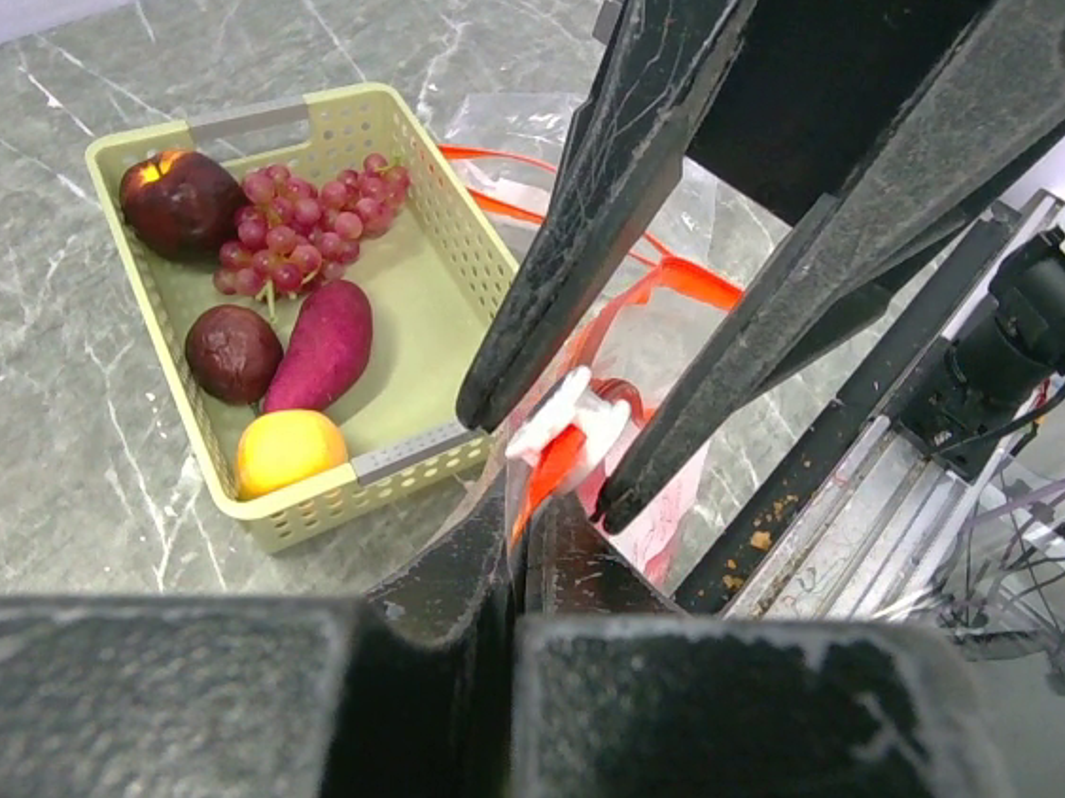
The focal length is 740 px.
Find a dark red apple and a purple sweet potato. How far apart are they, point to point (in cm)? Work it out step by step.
Dark red apple: at (178, 197), depth ≈ 45.9 cm
Purple sweet potato: at (326, 360), depth ≈ 45.7 cm
Offset across the image ≈ 13.8 cm
Depth offset = 45.9 - 45.7 = 0.2 cm
Straight-line distance = sqrt(offset across the image^2 + depth offset^2) = sqrt(13.8^2 + 0.2^2) = 13.8 cm
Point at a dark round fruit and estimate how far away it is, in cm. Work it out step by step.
Pixel: (233, 348)
Edge pixels: (190, 332), (273, 374)
Apparent size = sqrt((273 - 190)^2 + (374 - 332)^2) = 93 px
Real size ≈ 5.4 cm
Distance from the camera = focal length * real size / apparent size = 740 * 5.4 / 93 = 43.0 cm
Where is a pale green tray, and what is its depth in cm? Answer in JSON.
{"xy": [434, 278], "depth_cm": 55.5}
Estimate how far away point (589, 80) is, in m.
0.727
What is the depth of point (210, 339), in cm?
44.2
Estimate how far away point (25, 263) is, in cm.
50.5
